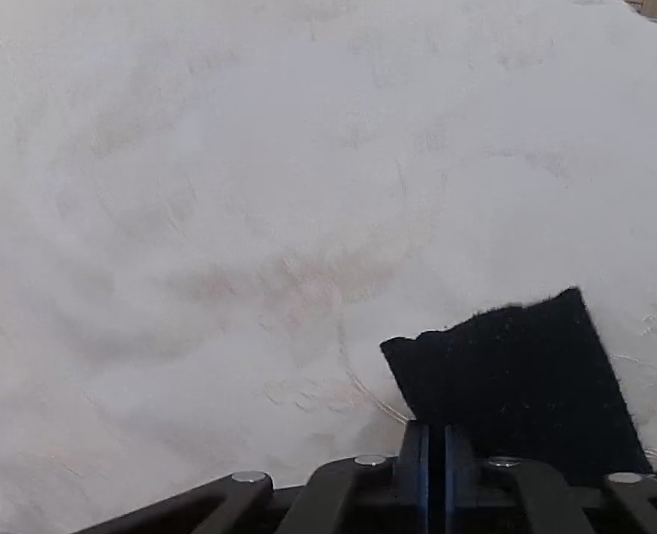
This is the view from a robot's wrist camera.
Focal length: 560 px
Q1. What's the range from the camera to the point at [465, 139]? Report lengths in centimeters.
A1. 36.6 cm

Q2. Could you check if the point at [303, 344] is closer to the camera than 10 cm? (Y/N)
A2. N

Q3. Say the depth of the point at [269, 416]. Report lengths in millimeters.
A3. 230 mm

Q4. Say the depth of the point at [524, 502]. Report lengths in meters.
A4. 0.077 m

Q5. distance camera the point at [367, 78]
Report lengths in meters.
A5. 0.453 m

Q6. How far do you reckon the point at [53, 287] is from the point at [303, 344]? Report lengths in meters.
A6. 0.189 m

